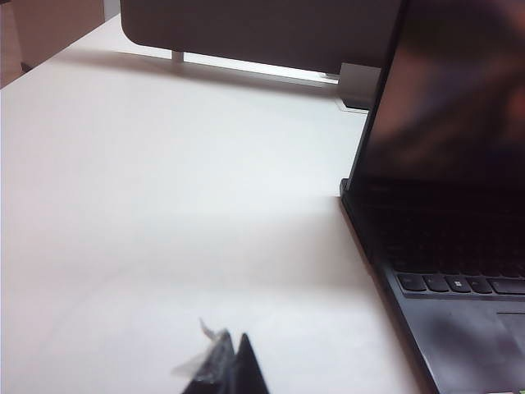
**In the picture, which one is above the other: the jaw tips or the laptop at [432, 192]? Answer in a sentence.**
The laptop at [432, 192] appears above the jaw tips in the picture.

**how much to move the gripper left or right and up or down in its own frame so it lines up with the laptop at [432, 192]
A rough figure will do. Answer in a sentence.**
The gripper should go 18 cm right and 11 cm down.

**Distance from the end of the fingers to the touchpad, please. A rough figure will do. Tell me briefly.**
27 cm away.

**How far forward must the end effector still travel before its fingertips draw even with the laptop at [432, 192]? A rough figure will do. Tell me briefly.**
29 cm from the fingertips.

